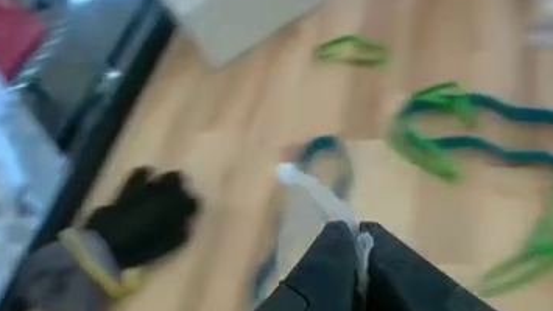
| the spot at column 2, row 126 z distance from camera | 1416mm. |
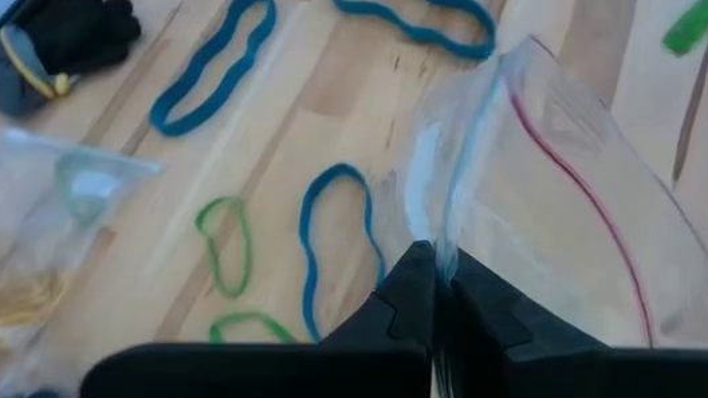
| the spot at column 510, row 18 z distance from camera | 335mm. |
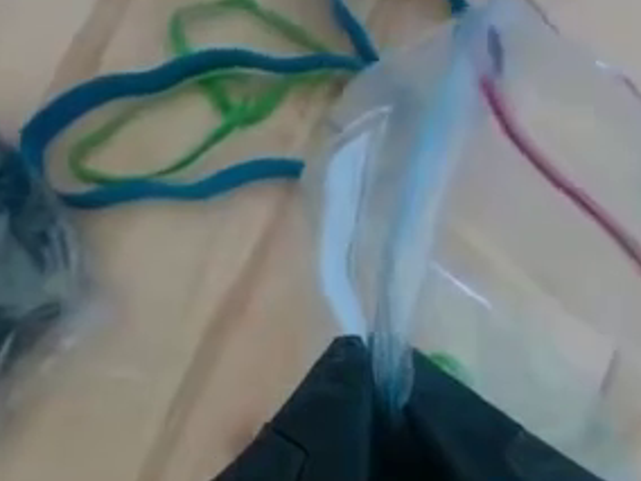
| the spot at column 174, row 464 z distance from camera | 254mm. |
